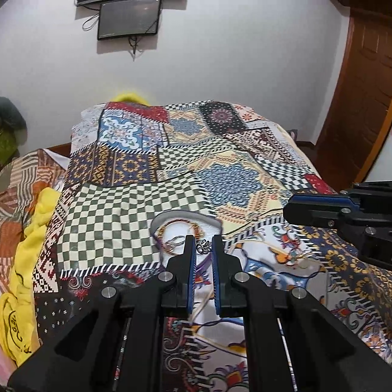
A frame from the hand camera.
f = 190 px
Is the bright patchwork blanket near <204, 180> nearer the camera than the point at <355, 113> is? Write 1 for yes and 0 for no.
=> 1
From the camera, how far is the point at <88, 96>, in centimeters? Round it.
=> Looks like 101 centimeters.
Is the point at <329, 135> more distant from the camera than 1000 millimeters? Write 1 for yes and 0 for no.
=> 1
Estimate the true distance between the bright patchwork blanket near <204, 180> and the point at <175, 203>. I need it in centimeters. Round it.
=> I'd say 8 centimeters.
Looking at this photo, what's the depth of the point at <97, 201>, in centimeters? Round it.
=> 30 centimeters.
